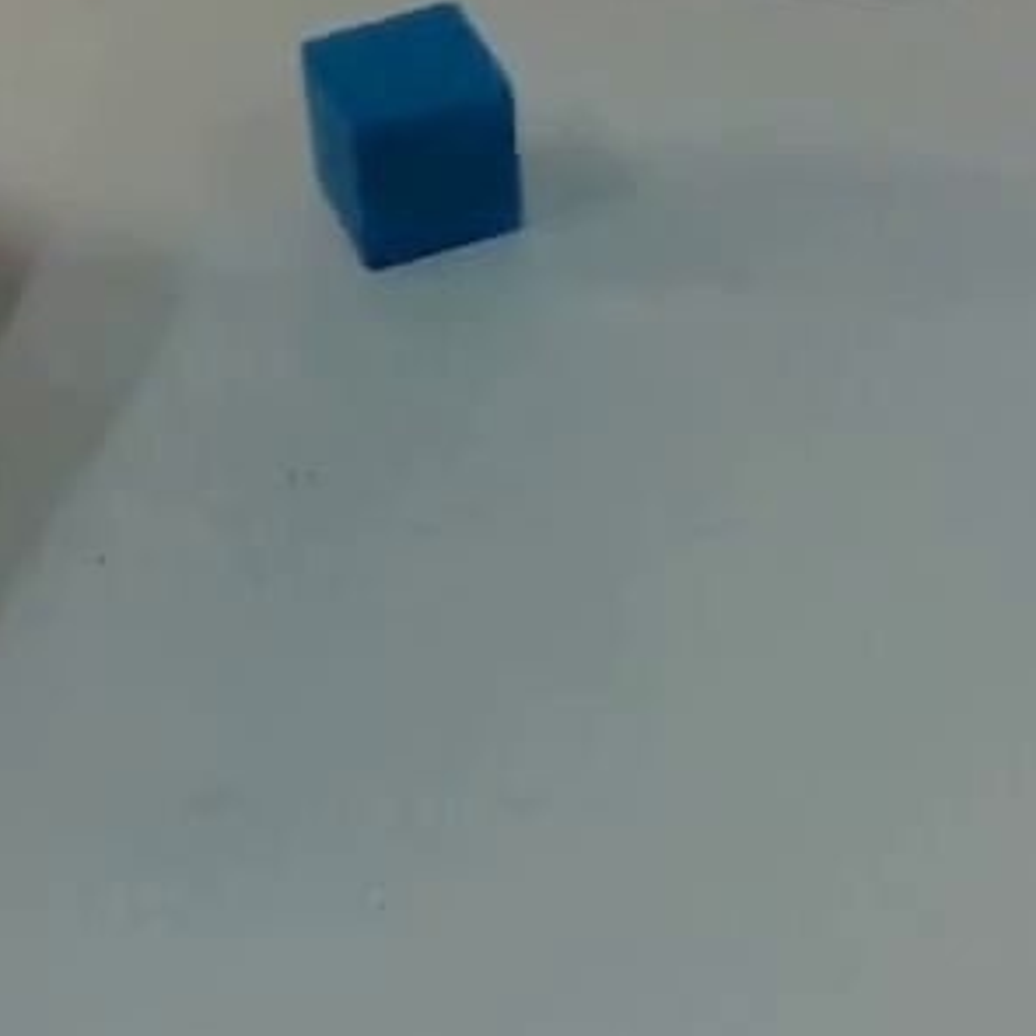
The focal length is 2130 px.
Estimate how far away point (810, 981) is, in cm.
46.0
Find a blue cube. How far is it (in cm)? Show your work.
Pixel: (407, 92)
Edge pixels: (384, 22), (444, 245)
Span in the image = √((444 - 384)² + (245 - 22)²) = 231 px
Real span ≈ 6.5 cm
Depth = focal length · real span / span in the image = 2130 · 6.5 / 231 = 59.9 cm
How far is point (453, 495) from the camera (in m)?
0.566
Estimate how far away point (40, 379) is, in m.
0.608
